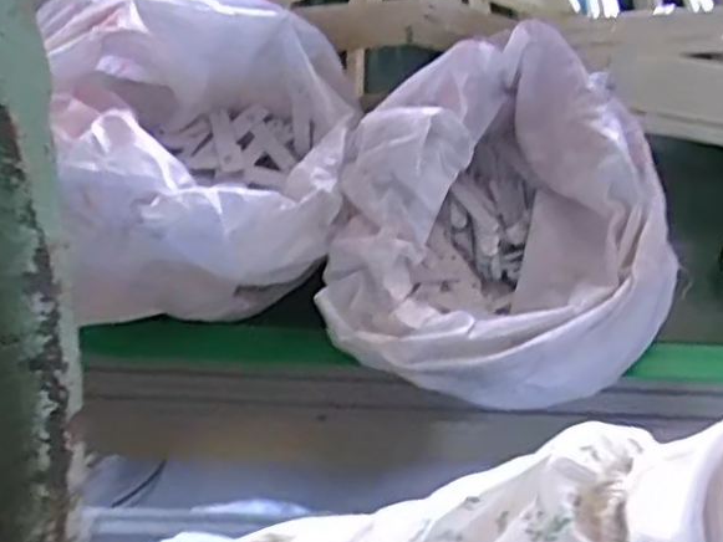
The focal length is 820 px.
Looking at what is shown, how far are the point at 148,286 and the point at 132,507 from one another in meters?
0.787

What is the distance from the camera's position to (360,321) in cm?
67.1

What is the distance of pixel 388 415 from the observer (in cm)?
80.4

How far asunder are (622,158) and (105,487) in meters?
1.022

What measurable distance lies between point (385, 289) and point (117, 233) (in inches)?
8.78

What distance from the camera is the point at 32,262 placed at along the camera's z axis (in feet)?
0.588

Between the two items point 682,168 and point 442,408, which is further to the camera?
point 682,168

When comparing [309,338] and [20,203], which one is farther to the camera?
[309,338]

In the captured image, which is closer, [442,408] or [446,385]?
[446,385]

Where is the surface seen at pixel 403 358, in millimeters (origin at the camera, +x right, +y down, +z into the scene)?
(34, 67, 636)

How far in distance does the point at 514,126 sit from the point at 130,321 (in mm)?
441

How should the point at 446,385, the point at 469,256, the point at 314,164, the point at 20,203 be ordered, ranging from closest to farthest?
the point at 20,203
the point at 446,385
the point at 314,164
the point at 469,256

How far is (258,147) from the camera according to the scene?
2.820 feet

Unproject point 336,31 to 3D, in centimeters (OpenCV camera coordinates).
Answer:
(-2.9, -29.1, 98.7)

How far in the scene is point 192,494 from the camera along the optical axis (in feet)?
4.659

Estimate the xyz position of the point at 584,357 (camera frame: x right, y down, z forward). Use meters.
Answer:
(0.185, 0.071, 0.668)

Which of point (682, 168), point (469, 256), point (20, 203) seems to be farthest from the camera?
point (682, 168)

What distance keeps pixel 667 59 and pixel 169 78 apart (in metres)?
0.547

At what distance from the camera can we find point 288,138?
880mm

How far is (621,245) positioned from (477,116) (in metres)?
0.221

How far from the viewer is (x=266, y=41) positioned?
828mm

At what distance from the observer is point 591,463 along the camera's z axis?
0.298 m

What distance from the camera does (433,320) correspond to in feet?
2.167
